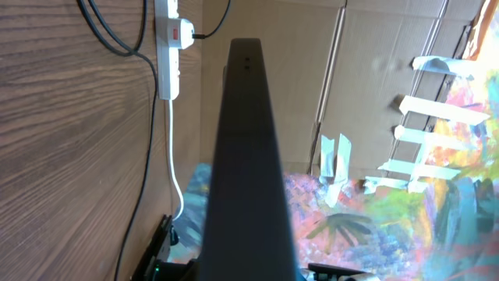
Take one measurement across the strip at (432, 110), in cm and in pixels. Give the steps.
Real span ≈ 31.6 cm
Opposite edges: (400, 103), (482, 121)
Span in pixels = √((482 − 400)² + (121 − 103)²) = 84 px
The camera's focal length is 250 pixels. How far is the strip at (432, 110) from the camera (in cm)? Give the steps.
Distance = focal length × real span / span in pixels = 250 × 31.6 / 84 = 94.0 cm
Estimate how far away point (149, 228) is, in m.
0.52
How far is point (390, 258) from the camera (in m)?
1.19
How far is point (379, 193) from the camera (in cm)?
105.2
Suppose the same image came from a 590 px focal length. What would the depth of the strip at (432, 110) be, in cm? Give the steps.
Distance = focal length × real span / span in pixels = 590 × 31.6 / 84 = 222.0 cm
